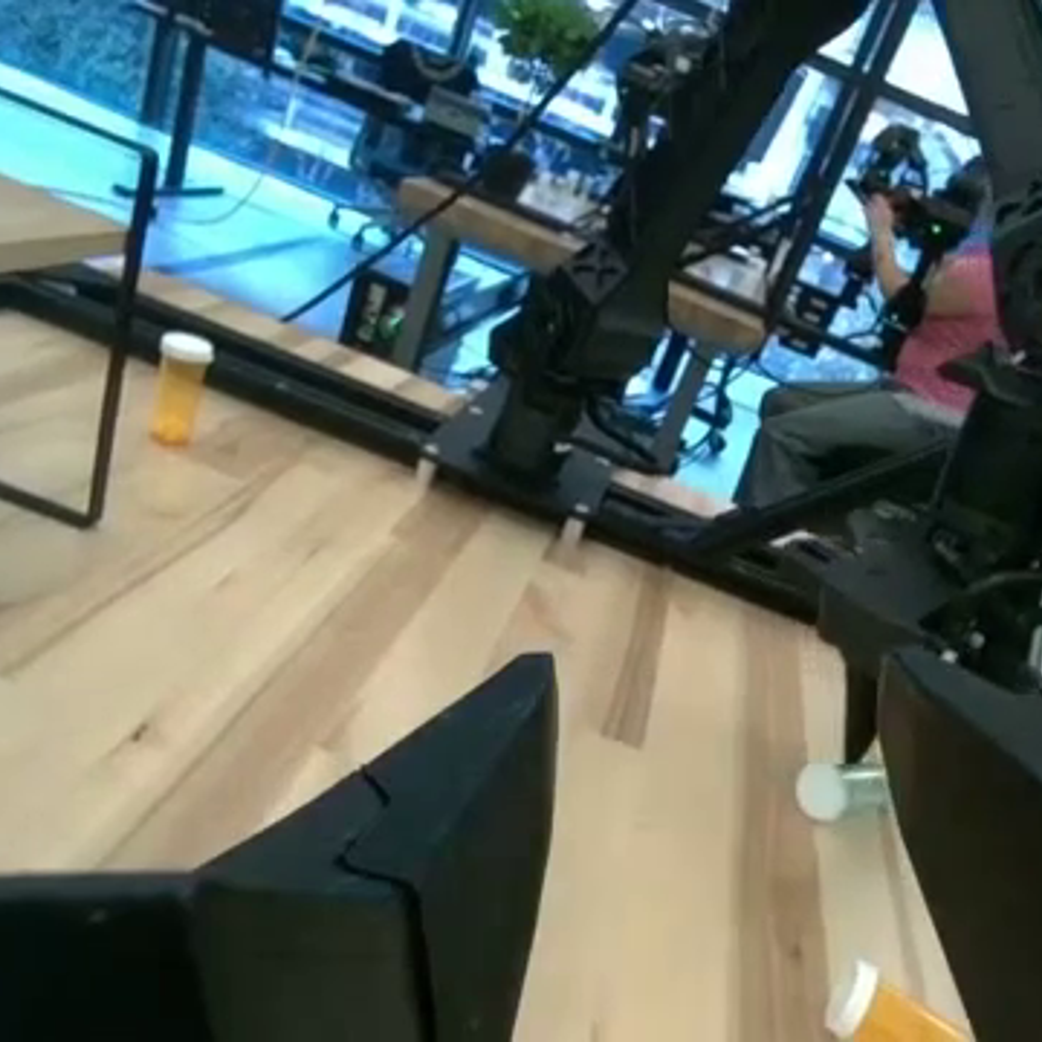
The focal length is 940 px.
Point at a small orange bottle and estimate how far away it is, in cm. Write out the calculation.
Pixel: (189, 351)
Edge pixels: (175, 445), (188, 333)
Apparent size = sqrt((188 - 175)^2 + (445 - 333)^2) = 113 px
True size ≈ 6.7 cm
Depth = focal length * true size / apparent size = 940 * 6.7 / 113 = 55.7 cm
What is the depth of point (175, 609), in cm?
41.7
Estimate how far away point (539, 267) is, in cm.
192.5
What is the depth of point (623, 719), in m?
0.471
